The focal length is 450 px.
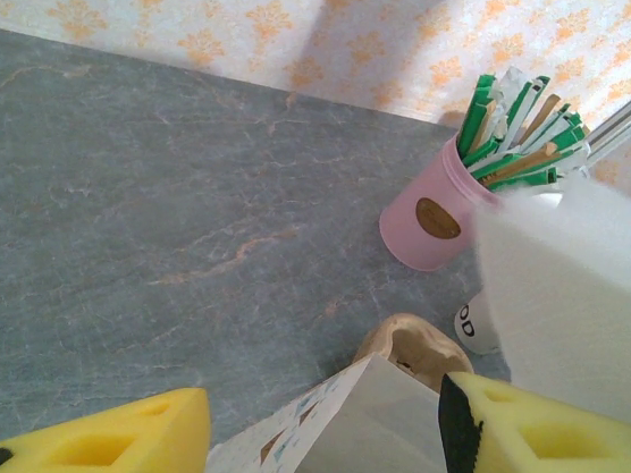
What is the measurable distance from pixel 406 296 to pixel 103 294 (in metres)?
0.33

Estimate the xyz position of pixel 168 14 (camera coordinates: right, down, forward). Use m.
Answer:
(-0.174, -0.264, 0.524)

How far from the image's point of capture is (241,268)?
46.4cm

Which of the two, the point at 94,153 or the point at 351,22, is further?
the point at 351,22

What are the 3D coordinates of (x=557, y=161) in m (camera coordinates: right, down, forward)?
(0.237, -0.073, 0.431)

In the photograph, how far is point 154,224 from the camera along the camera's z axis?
1.477 ft

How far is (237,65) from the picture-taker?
60.1 cm

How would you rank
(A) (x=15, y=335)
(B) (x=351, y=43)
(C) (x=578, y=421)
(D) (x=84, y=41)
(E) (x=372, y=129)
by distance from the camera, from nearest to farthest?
(C) (x=578, y=421) → (A) (x=15, y=335) → (D) (x=84, y=41) → (B) (x=351, y=43) → (E) (x=372, y=129)

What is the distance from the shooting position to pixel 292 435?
16.8cm

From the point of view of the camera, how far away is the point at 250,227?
49.6cm

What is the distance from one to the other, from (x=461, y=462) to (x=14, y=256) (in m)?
0.41

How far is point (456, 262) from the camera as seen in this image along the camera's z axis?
604 millimetres

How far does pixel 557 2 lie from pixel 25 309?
0.73 m

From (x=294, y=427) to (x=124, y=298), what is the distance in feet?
0.91

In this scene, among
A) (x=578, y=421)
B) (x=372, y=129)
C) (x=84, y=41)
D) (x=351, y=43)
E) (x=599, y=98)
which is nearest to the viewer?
(x=578, y=421)

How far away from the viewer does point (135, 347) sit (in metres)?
0.38

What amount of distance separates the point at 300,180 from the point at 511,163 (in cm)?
25.4

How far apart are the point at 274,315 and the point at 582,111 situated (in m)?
0.73

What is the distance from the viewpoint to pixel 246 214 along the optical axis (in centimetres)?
50.3

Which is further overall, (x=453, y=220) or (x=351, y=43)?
(x=351, y=43)

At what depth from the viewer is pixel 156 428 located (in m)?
0.07

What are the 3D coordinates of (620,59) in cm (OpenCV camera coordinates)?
(50.3, -29.2, 72.4)

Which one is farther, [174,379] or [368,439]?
[174,379]
